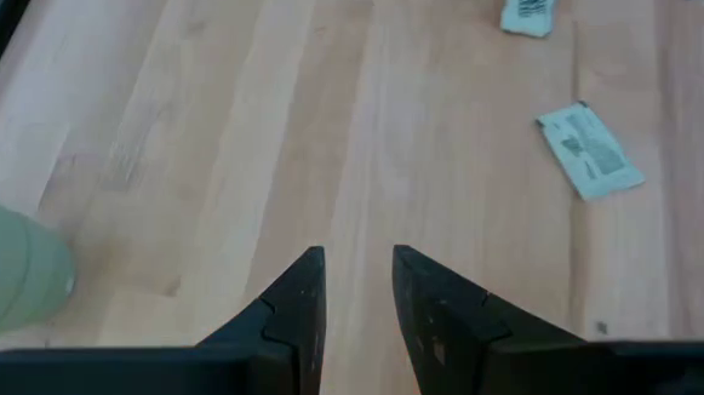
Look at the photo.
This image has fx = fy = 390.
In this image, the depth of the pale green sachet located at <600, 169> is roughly 23.0 cm.
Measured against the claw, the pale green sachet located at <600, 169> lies right.
